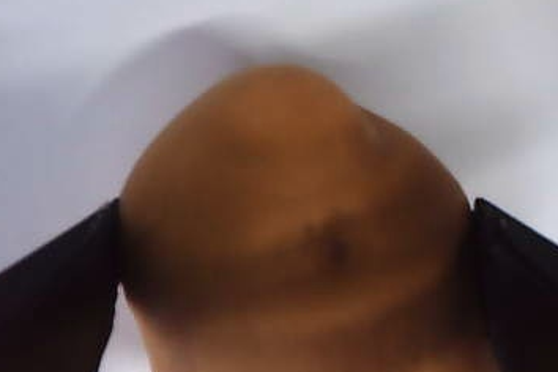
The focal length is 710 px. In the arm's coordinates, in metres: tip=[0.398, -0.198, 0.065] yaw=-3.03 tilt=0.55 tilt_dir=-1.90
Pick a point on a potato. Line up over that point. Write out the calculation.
Potato: pixel (309, 256)
Where the gripper would land: (296, 226)
Error right in the image ≈ -0.003 m
Error up in the image ≈ -0.003 m
Image right, in the arm's axes = (cos(yaw), sin(yaw)) = (cos(-3.03), sin(-3.03)) = (-0.994, -0.111)
Image up, in the arm's axes = (-sin(yaw), cos(yaw)) = (0.111, -0.994)
Move = error right × image right + error up × image up = -0.003 × (-0.994, -0.111) + (-0.003) × (0.111, -0.994) = (0.003, 0.003) m
New position = tip + move = (0.398, -0.198) + (0.003, 0.003) = (0.401, -0.195) m
Length of the move = √(0.003² + 0.003²) = 0.004 m
Lined up before moving (within 0.02 m)? 0.004 < 0.02, so yes
